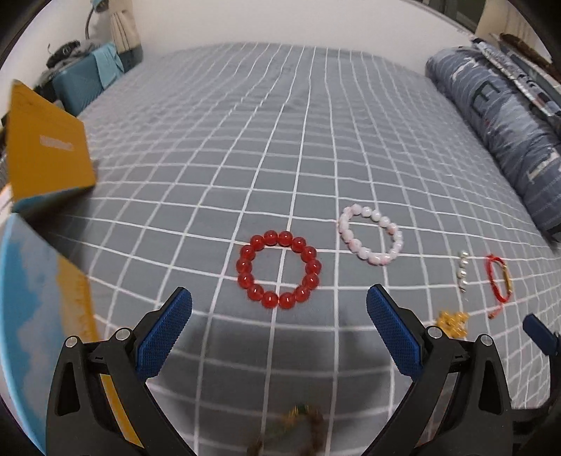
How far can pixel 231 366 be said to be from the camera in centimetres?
13.4

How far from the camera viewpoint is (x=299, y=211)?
0.746ft

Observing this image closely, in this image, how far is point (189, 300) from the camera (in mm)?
106

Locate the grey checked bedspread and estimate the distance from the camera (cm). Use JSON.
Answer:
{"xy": [281, 147], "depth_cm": 30.1}

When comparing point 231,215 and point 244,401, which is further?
point 231,215

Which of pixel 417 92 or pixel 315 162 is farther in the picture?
pixel 417 92

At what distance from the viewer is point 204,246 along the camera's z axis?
0.195m

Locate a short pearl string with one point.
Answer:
(463, 274)

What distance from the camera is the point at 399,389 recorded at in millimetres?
119

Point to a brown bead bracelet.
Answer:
(302, 428)

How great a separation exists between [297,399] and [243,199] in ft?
0.656

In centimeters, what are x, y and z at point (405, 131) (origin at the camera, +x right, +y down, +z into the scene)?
(28.1, -22.0, 38.4)

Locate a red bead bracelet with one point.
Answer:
(279, 274)

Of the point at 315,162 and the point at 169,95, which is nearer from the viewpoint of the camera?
the point at 315,162

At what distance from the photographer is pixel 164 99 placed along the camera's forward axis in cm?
44.5

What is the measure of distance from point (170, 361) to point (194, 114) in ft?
1.429

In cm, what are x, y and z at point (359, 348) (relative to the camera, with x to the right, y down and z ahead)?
(6.3, 9.3, 14.3)

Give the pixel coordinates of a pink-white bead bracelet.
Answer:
[370, 240]

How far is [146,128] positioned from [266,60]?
51.3 cm

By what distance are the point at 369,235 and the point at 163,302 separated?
20.8cm

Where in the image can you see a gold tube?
(507, 279)

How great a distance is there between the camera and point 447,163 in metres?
0.327

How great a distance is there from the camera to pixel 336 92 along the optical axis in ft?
1.558
